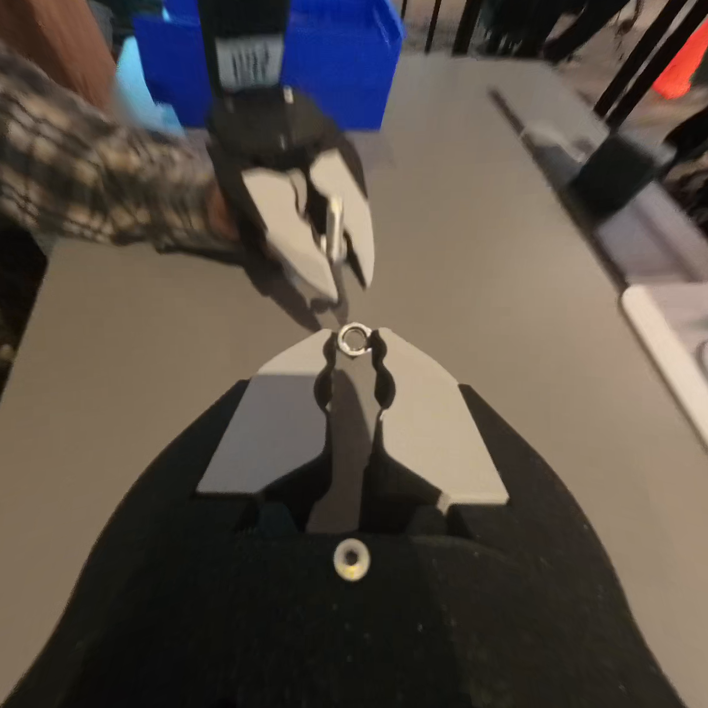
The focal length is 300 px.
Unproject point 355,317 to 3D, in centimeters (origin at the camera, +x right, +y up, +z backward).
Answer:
(0.2, 3.5, -28.6)

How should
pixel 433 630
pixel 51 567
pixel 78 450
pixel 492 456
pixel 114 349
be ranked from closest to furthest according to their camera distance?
pixel 433 630
pixel 492 456
pixel 51 567
pixel 78 450
pixel 114 349

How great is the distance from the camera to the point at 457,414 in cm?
8.3

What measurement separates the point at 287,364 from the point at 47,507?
225 mm

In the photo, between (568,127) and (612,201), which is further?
(568,127)

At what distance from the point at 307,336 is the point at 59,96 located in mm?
306

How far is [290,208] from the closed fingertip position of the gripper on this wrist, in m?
0.098

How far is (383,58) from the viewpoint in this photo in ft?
1.128

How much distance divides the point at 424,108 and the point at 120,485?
0.609 metres

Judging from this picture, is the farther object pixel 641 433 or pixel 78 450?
pixel 641 433

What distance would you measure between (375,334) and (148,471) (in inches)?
3.34

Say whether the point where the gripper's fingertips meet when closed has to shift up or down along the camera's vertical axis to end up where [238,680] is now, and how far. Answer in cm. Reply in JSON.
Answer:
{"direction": "down", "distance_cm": 5.1}

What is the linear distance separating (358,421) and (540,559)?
19.2cm

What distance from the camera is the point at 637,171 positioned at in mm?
368

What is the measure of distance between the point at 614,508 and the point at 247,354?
32.0cm

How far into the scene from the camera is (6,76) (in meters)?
0.251

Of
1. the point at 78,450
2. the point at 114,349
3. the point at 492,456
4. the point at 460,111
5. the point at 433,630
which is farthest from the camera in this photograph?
the point at 460,111

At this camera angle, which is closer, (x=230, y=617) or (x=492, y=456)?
(x=230, y=617)

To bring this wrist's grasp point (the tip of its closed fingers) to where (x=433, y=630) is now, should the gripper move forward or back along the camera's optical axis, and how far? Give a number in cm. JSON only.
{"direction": "back", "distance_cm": 10.2}

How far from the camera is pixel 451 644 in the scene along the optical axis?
41 mm

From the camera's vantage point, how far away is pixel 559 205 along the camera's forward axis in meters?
0.394

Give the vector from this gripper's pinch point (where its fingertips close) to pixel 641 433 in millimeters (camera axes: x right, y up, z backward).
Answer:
(253, -80, -118)

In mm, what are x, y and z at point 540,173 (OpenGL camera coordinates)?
(265, 257, -422)

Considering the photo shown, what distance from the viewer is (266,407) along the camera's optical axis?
0.276 feet

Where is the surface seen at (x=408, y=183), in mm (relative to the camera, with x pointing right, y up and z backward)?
(69, 219, -382)

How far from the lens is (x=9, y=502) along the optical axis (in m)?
0.195

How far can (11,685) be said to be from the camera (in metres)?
0.160
